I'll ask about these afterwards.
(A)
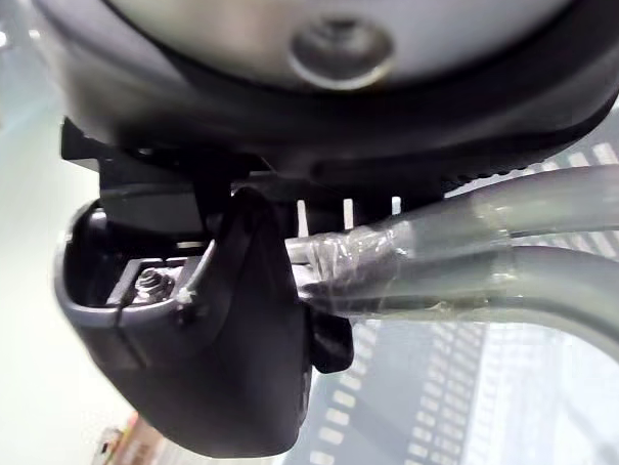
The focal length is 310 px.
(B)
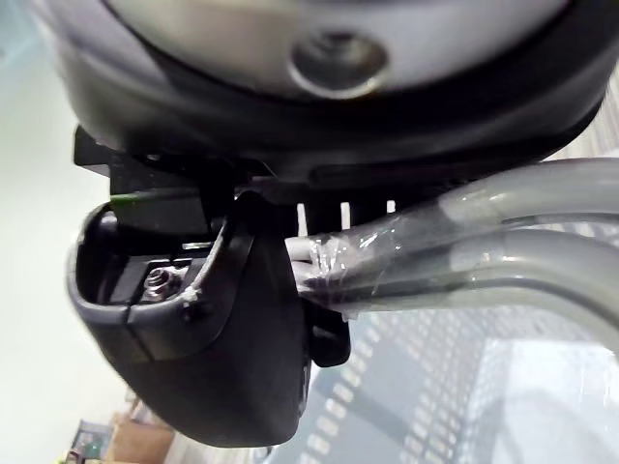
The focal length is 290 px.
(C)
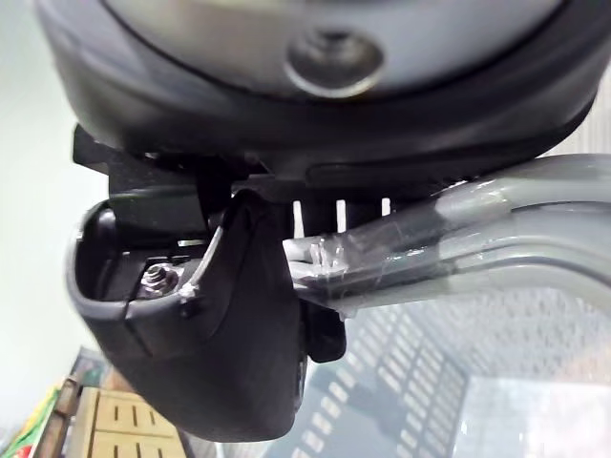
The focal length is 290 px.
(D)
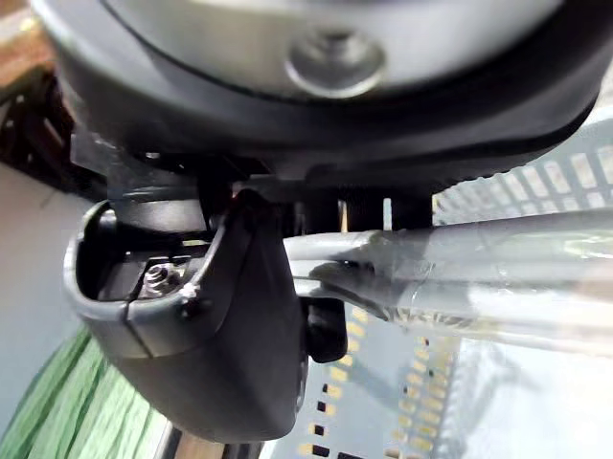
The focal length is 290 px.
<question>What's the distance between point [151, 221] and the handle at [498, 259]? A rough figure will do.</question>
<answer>That's roughly 0.08 m.</answer>
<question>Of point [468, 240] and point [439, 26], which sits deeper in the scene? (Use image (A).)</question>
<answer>Point [468, 240].</answer>
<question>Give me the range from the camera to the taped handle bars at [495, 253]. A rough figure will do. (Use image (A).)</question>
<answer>It's 0.06 m away.</answer>
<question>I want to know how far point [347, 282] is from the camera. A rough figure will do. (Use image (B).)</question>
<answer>That's 0.08 m.</answer>
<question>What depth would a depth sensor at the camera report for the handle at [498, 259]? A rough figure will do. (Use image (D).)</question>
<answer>Its depth is about 0.07 m.</answer>
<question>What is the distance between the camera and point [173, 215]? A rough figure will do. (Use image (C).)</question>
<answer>Its depth is about 0.06 m.</answer>
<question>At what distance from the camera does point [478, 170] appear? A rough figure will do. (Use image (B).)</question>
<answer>0.06 m or so.</answer>
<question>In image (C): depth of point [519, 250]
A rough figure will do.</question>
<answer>The depth is 0.06 m.</answer>
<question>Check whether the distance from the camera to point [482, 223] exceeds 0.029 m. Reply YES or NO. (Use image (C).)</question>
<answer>YES</answer>
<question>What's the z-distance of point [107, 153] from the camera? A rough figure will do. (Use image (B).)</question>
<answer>0.06 m, roughly.</answer>
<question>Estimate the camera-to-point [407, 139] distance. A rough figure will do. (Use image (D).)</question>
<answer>The camera is 0.05 m from point [407, 139].</answer>
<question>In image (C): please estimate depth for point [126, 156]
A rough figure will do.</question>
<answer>About 0.06 m.</answer>
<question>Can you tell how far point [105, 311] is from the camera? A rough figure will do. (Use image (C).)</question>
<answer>Maybe 0.05 m.</answer>
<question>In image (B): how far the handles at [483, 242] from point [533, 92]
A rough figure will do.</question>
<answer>About 0.03 m apart.</answer>
